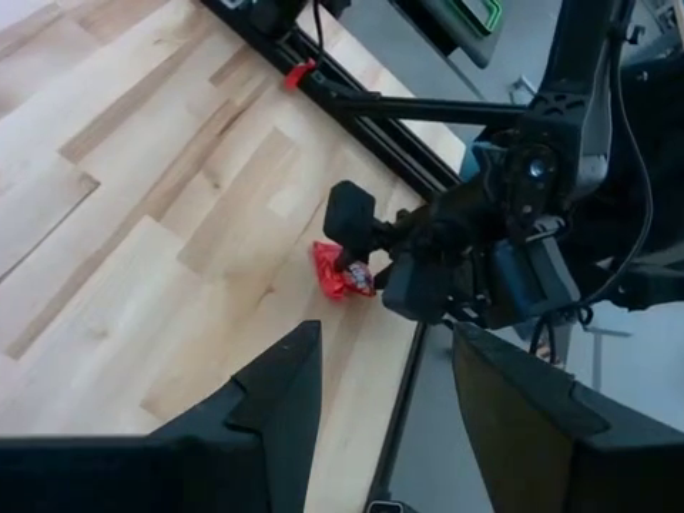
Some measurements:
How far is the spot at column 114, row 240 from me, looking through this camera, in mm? 394
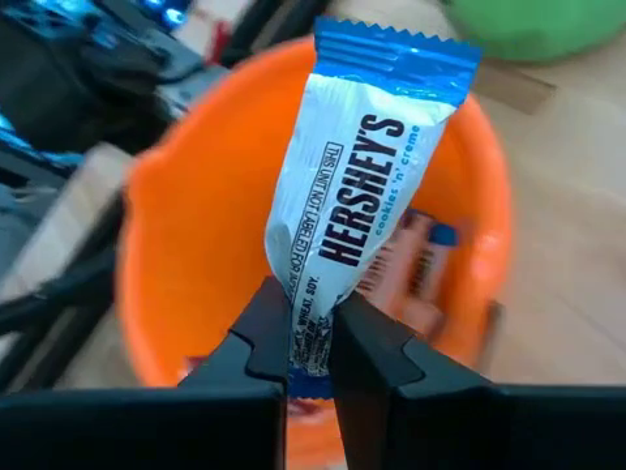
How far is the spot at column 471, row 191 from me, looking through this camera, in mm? 131
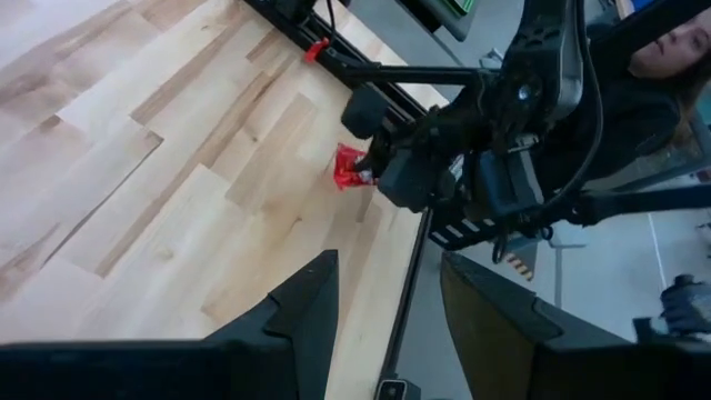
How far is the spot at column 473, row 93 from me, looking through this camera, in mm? 362
